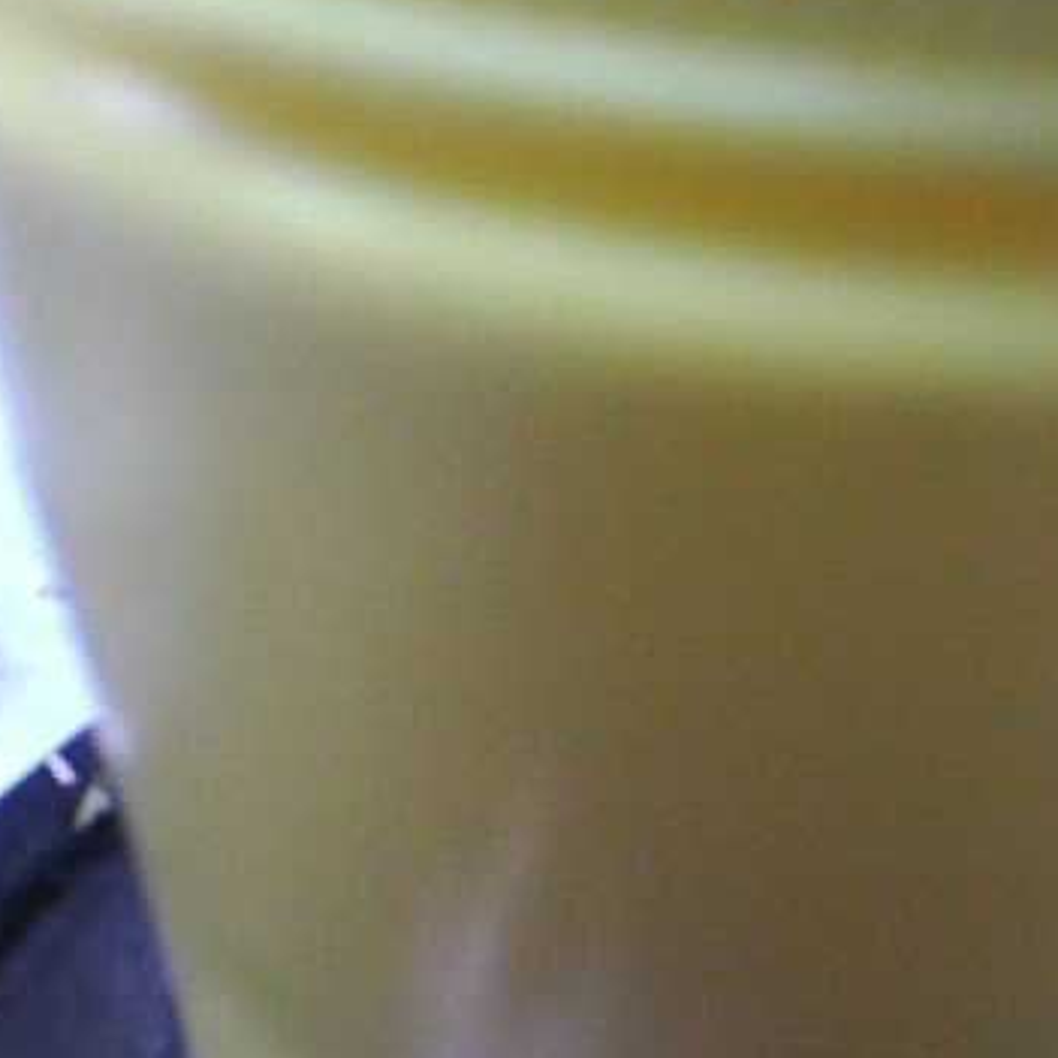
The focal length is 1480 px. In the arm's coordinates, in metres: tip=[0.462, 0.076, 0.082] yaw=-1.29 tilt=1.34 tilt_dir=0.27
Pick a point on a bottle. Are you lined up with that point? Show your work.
Bottle: at (788, 625)
Where the gripper would land if it went straight down: (635, 812)
Offset right in the image ≈ 0.007 m
Offset up in the image ≈ -0.015 m (measured parallel to the ground, though from here the point appears above the landing spot)
Image right, in the arm's axes = (cos(yaw), sin(yaw)) = (cos(-1.29), sin(-1.29)) = (0.277, -0.961)
Image up, in the arm's axes = (-sin(yaw), cos(yaw)) = (0.961, 0.277)
Move = offset right × image right + offset up × image up = 0.007 × (0.277, -0.961) + (-0.015) × (0.961, 0.277) = (-0.012, -0.011) m
New position = tip + move = (0.462, 0.076) + (-0.012, -0.011) = (0.450, 0.065) m
Distance to move = √((-0.012)² + (-0.011)²) = 0.016 m
Lined up (within 0.02 m)? 0.016 < 0.02, so yes
